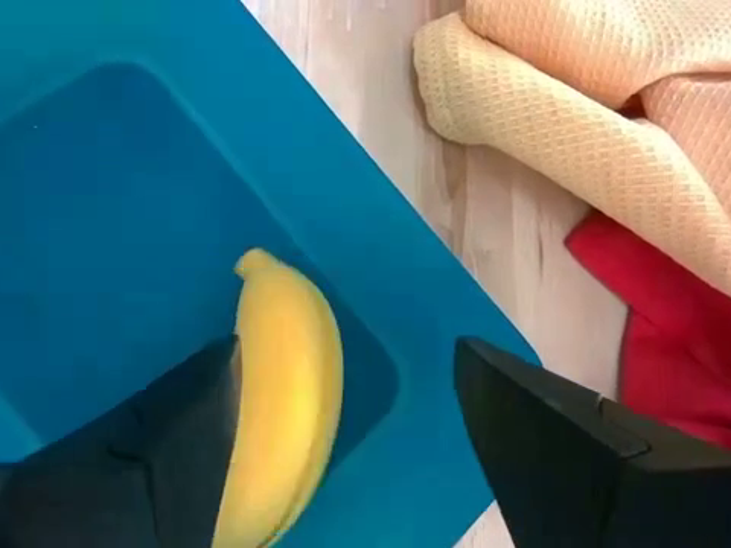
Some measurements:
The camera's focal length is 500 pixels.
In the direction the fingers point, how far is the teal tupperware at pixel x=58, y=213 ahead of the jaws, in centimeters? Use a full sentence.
Projected onto the approach axis, the distance from the fingertips to the teal tupperware at pixel x=58, y=213 comes to 6.7 cm.
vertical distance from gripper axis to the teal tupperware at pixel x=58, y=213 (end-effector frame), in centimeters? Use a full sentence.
Aligning the fingers with the teal tupperware at pixel x=58, y=213, as seen in the wrist camera, takes a vertical move of 1.6 cm up.
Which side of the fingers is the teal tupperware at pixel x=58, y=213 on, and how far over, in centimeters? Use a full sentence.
Lining my fingers up with the teal tupperware at pixel x=58, y=213 takes a sideways move of 9.6 cm to the left.
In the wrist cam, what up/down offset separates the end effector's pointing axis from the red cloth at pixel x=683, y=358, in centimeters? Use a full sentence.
For the arm to point straight at the red cloth at pixel x=683, y=358, its up/down shift in the gripper's own frame is 4.4 cm down.
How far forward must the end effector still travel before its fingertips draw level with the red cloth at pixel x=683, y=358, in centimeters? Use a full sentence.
Depth-wise, along the approach, the red cloth at pixel x=683, y=358 lies in front of the fingers by 7.5 cm.
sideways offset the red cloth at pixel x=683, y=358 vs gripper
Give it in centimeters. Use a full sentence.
The arm's lateral step to align the jaws with the red cloth at pixel x=683, y=358 is 13.6 cm to the right.
